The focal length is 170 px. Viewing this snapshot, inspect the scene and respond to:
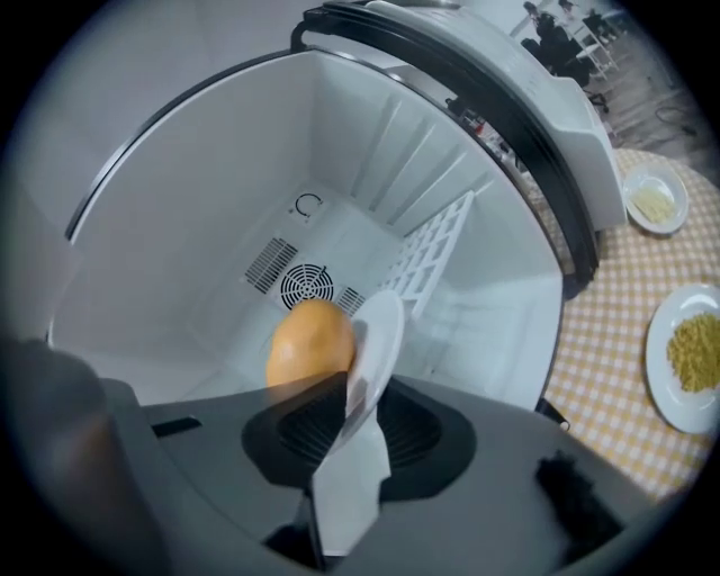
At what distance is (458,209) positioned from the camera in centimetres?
16.1

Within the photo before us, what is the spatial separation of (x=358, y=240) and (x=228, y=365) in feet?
0.991

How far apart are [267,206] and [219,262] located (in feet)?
0.356

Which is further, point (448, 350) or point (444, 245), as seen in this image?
point (448, 350)

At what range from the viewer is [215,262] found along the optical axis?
0.191 m

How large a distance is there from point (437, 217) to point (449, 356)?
0.228 meters

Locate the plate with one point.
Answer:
[377, 338]

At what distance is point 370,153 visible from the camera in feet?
0.622

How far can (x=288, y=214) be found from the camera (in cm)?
27.1

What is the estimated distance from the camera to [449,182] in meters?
0.168

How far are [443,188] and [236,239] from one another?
285 millimetres

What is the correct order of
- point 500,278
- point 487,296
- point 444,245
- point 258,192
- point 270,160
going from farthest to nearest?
point 487,296 → point 500,278 → point 258,192 → point 270,160 → point 444,245

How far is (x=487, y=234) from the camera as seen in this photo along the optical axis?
0.189 m

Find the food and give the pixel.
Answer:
[308, 344]

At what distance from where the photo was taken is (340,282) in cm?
28.2

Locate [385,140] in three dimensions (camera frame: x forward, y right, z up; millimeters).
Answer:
(163, 29, 175)

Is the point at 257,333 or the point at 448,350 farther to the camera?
the point at 448,350

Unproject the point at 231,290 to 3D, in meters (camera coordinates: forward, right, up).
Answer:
(0.232, -0.207, -0.005)

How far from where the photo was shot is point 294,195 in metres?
0.267
